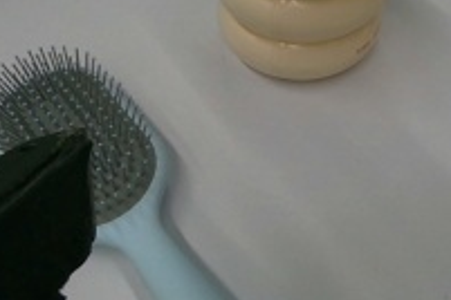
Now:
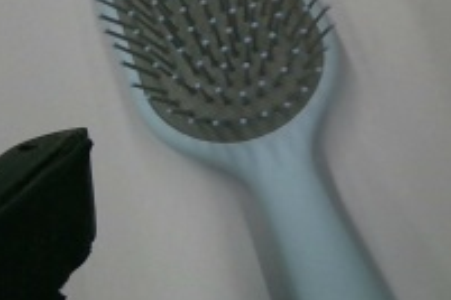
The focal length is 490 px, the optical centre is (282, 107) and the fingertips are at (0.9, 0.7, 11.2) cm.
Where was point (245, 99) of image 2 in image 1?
[106, 193]
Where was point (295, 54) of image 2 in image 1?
[135, 157]
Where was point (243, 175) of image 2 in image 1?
[114, 243]
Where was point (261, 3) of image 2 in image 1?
[102, 131]
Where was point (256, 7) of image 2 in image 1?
[100, 134]
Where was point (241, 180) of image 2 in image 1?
[113, 246]
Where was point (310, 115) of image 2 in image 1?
[153, 193]
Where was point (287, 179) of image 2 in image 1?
[145, 239]
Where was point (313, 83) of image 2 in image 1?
[150, 174]
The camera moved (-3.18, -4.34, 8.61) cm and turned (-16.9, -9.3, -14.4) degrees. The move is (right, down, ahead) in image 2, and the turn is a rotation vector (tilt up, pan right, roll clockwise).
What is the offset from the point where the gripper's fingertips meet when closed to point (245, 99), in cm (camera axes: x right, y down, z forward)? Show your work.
Same point in image 1: (106, 193)
Lens distortion: small
Without the rotation = (106, 193) rotated by (16.9, 9.3, 14.4) degrees = (194, 13)
Shift in y = 13 - 99 = -86 px
Pixels from centre = 13 - 107 = -94 px
Depth = (focal length × move down - pixels from centre × move ahead) / shift = (490 × (-4.34) - (-94) × 8.61) / (-86) = (-2126.6 - (-809.34)) / (-86) = -1317.26 / (-86) = 15.3 cm
Right of the camera = (x - centre x) × depth / focal length = (245 - 282) × 15.3 / 490 = -1.2 cm
Down from the camera = (y - centre y) × depth / focal length = (99 - 107) × 15.3 / 490 = -0.2 cm
Offset = (right, down, depth) - fingertips = (-1.2, -0.2, 15.3) - (0.9, 0.7, 11.2) = (-2.1, -0.9, 4.1) cm
If I closed now, would that point be between the fingertips? no
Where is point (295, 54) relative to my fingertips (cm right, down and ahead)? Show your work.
Same point in image 1: (135, 157)
Lens distortion: small
Without the rotation = (135, 157) rotated by (16.9, 9.3, 14.4) degrees = (226, -15)
Shift in x = 226 - 295 = -69 px
Pixels from centre = 226 - 282 = -56 px
Depth = (focal length × move right - pixels from centre × move ahead) / shift = (490 × (-3.18) - (-56) × 8.61) / (-69) = (-1558.2 - (-482.16)) / (-69) = -1076.04 / (-69) = 15.6 cm
Right of the camera = (x - centre x) × depth / focal length = (295 - 282) × 15.6 / 490 = 0.4 cm
Down from the camera = (y - centre y) × depth / focal length = (54 - 107) × 15.6 / 490 = -1.7 cm
Offset = (right, down, depth) - fingertips = (0.4, -1.7, 15.6) - (0.9, 0.7, 11.2) = (-0.5, -2.4, 4.4) cm
If I closed now, would that point be between the fingertips? no
